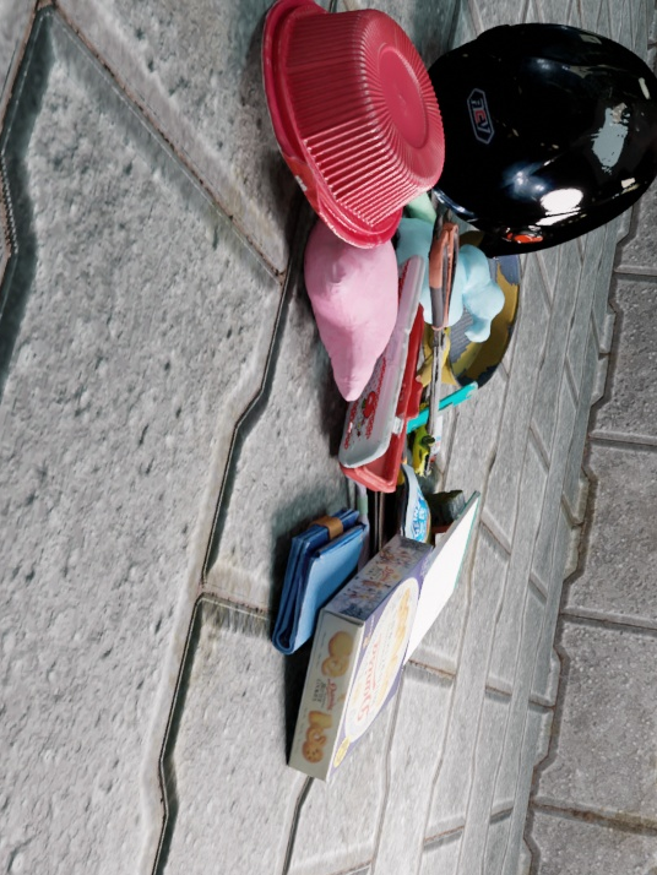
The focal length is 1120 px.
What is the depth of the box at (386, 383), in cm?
106.2
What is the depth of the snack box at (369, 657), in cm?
108.0
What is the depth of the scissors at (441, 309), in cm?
110.9
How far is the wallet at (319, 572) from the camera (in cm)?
100.6
